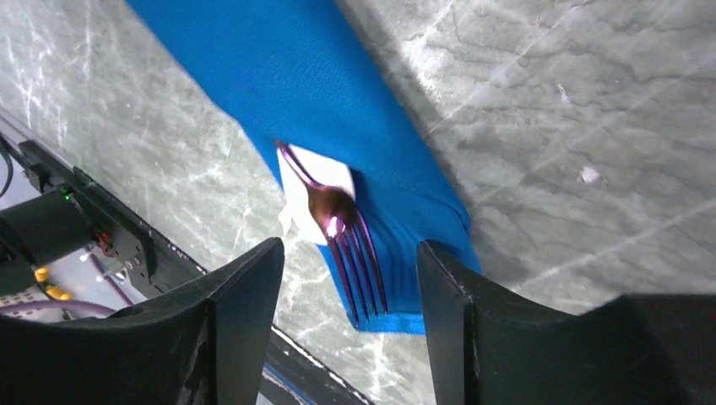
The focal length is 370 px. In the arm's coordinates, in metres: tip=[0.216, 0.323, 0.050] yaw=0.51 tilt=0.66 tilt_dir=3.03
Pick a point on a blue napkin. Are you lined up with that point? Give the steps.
Blue napkin: at (272, 54)
Spot straight below the gripper: (359, 238)
Gap right in the image ≈ -0.040 m
Gap up in the image ≈ 0.070 m
Image right, in the arm's axes = (cos(yaw), sin(yaw)) = (cos(0.51), sin(0.51)) = (0.873, 0.488)
Image up, in the arm's axes = (-sin(yaw), cos(yaw)) = (-0.488, 0.873)
Move = gap right · image right + gap up · image up = -0.040 · (0.873, 0.488) + 0.070 · (-0.488, 0.873) = (-0.069, 0.042) m
Goal = tip + move = (0.216, 0.323) + (-0.069, 0.042) = (0.147, 0.365) m
Distance to move = √((-0.069)² + 0.042²) = 0.081 m
Lined up (within 0.02 m)? 0.081 ≥ 0.02, so no
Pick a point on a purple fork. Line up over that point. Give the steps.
Purple fork: at (334, 211)
Spot straight below the gripper: (359, 238)
Gap right in the image ≈ -0.012 m
Gap up in the image ≈ 0.010 m
Image right, in the arm's axes = (cos(yaw), sin(yaw)) = (cos(0.51), sin(0.51)) = (0.873, 0.488)
Image up, in the arm's axes = (-sin(yaw), cos(yaw)) = (-0.488, 0.873)
Move = gap right · image right + gap up · image up = -0.012 · (0.873, 0.488) + 0.010 · (-0.488, 0.873) = (-0.015, 0.003) m
Goal = tip + move = (0.216, 0.323) + (-0.015, 0.003) = (0.201, 0.326) m
Distance to move = √((-0.015)² + 0.003²) = 0.015 m
Lined up already (within 0.02 m)? 0.015 < 0.02, so yes
